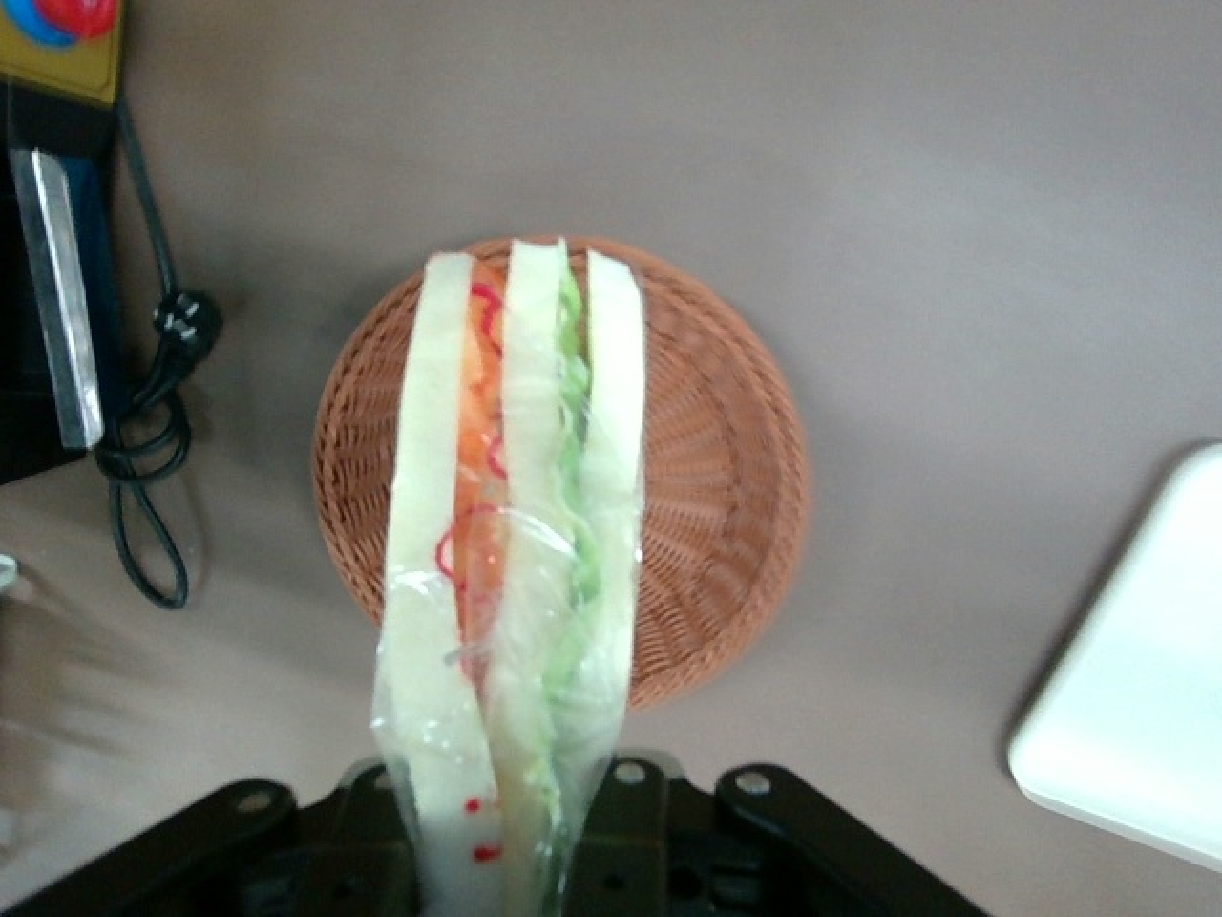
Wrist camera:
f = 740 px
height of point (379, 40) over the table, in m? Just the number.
0.000
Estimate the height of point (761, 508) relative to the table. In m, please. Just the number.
0.034
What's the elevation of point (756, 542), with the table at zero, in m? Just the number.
0.037
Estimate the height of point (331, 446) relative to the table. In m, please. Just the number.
0.056
